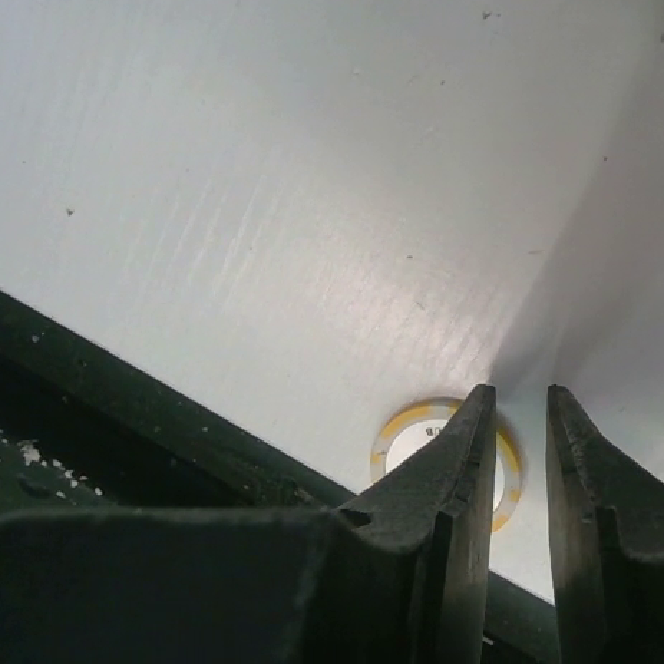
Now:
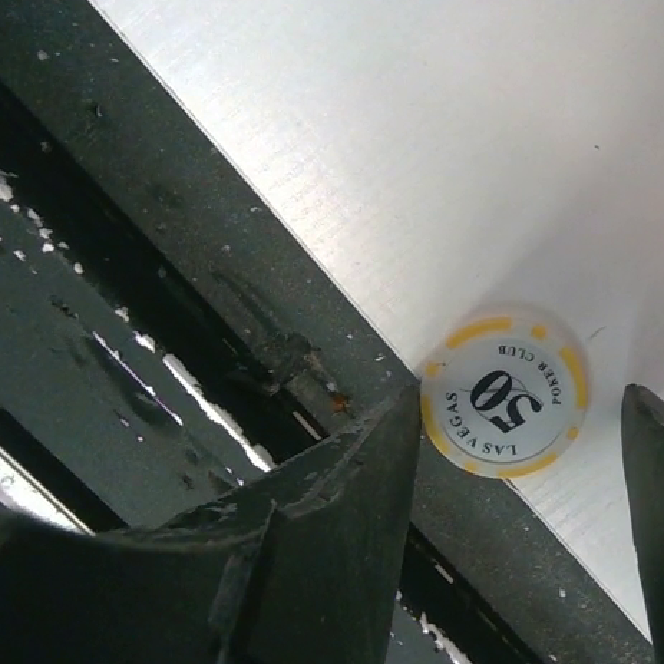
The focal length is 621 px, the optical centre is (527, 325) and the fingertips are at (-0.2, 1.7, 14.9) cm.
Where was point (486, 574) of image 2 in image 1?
[519, 632]
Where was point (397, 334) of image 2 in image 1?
[329, 454]
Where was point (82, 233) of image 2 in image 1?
[99, 459]
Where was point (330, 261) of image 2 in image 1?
[254, 428]
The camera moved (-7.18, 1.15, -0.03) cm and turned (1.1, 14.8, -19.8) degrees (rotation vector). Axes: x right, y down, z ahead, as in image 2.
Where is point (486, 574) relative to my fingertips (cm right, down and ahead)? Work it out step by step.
Match in image 1: (519, 632)
Lens distortion: small
With the camera's turn undone = (519, 632) rotated by (-1.1, -14.8, 19.8) degrees = (241, 615)
Parallax in x = 241 - 486 = -245 px
Pixels from centre = 241 - 527 = -286 px
Depth = (focal length · move right - pixels from centre · move ahead) / parallax = (621 · (-7.18) - (-286) · (-0.03)) / (-245) = (-4458.78 - 8.58) / (-245) = -4467.36 / (-245) = 18.2 cm
Right of the camera = (x - centre x) · depth / focal length = (486 - 527) · 18.2 / 621 = -1.2 cm
Down from the camera = (y - centre y) · depth / focal length = (574 - 325) · 18.2 / 621 = 7.3 cm
Offset = (right, down, depth) - fingertips = (-1.2, 7.3, 18.2) - (-0.2, 1.7, 14.9) = (-1.0, 5.6, 3.3) cm
If I closed now, would that point be between the fingertips? no
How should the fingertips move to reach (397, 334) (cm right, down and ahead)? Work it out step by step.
Match in image 1: (329, 454)
Lens distortion: small
With the camera's turn undone = (329, 454) rotated by (-1.1, -14.8, 19.8) degrees = (93, 369)
Parallax in x = 93 - 397 = -304 px
Pixels from centre = 93 - 527 = -434 px
Depth = (focal length · move right - pixels from centre · move ahead) / parallax = (621 · (-7.18) - (-434) · (-0.03)) / (-304) = (-4458.78 - 13.02) / (-304) = -4471.8 / (-304) = 14.7 cm
Right of the camera = (x - centre x) · depth / focal length = (397 - 527) · 14.7 / 621 = -3.1 cm
Down from the camera = (y - centre y) · depth / focal length = (334 - 325) · 14.7 / 621 = 0.2 cm
Offset = (right, down, depth) - fingertips = (-3.1, 0.2, 14.7) - (-0.2, 1.7, 14.9) = (-2.9, -1.5, -0.2) cm
If I closed now, would that point be between the fingertips? maybe
